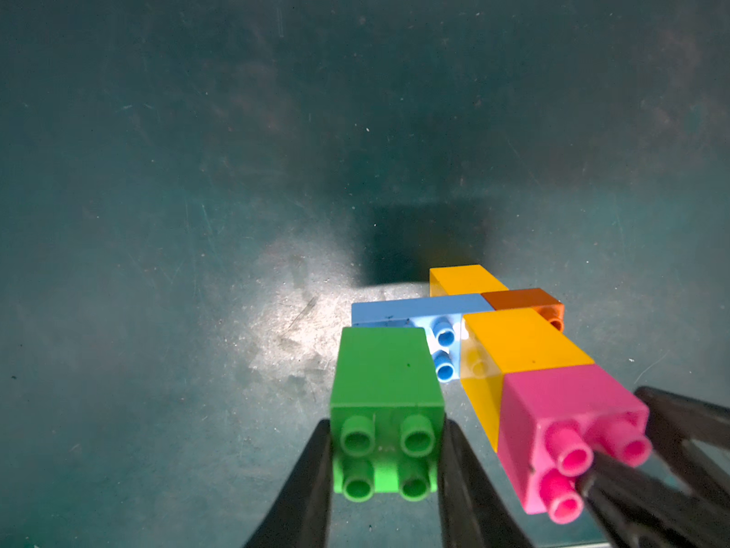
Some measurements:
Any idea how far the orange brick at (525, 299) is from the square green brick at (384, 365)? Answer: It's about 7.7 cm.
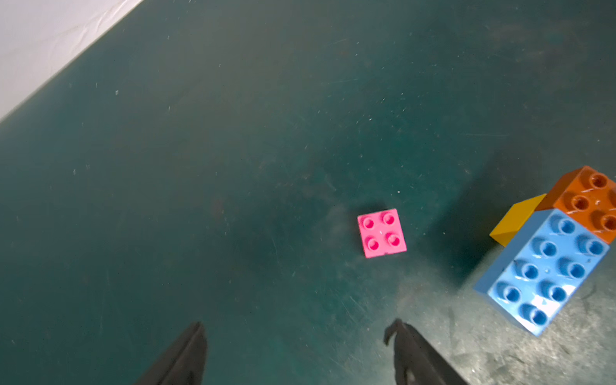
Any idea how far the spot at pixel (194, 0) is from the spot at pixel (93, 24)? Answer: It's about 14.7 cm.
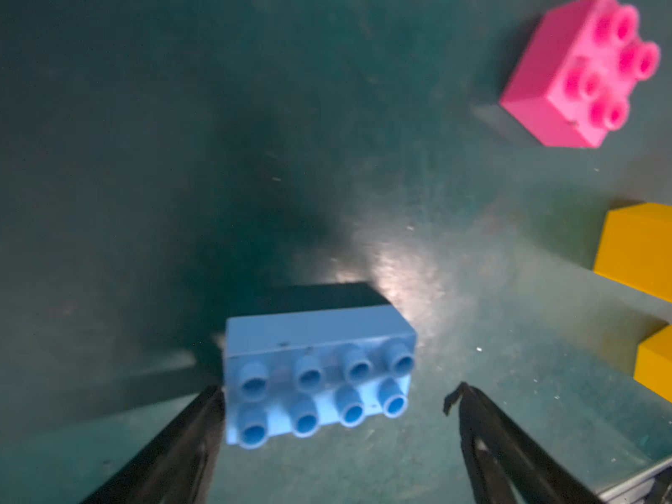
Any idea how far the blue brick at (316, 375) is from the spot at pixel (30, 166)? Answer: It's about 8.7 cm.
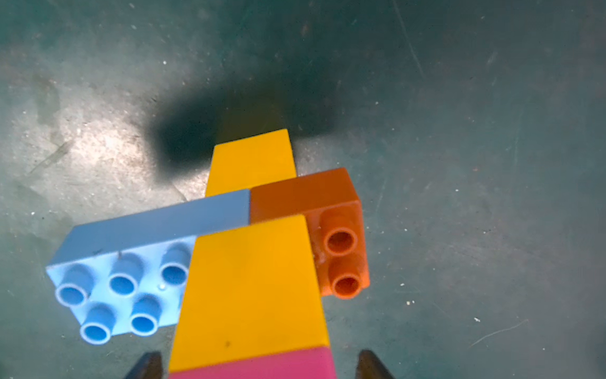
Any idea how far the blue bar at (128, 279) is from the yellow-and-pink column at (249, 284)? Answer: It's about 4.6 cm.
